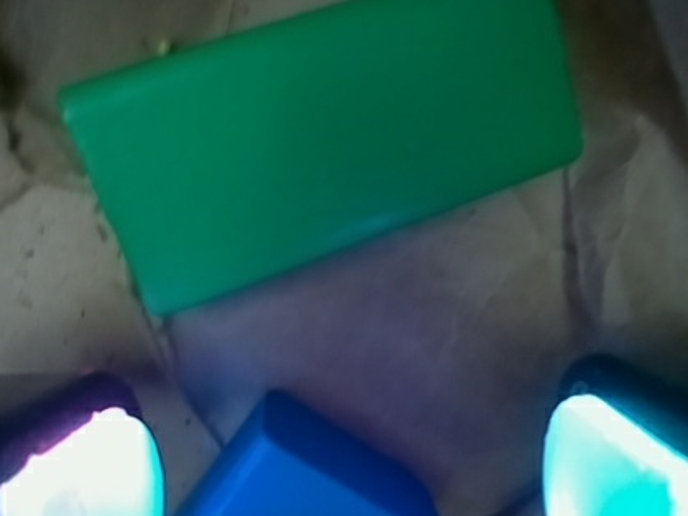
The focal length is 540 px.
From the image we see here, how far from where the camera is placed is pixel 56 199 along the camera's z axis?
0.275ft

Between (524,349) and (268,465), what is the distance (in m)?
0.058

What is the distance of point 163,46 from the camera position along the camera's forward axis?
86 millimetres

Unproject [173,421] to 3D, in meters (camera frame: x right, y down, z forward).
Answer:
(-0.029, 0.028, 0.093)

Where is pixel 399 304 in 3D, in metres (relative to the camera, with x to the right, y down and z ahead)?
(0.011, 0.009, 0.103)

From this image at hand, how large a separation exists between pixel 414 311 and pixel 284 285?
2.6cm

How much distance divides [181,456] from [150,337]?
0.071 ft

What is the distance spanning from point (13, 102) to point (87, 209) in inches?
0.81

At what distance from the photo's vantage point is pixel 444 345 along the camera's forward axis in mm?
107

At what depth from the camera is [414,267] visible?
0.339 ft

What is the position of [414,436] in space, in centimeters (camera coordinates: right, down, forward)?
(1.4, 3.5, 10.7)

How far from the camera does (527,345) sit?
0.112 meters

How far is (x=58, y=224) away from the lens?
8.4cm

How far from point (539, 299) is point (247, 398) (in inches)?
2.43

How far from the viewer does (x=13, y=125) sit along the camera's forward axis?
8.1 cm

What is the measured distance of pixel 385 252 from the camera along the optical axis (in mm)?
101

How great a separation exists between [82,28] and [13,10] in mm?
11

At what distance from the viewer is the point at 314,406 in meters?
0.101
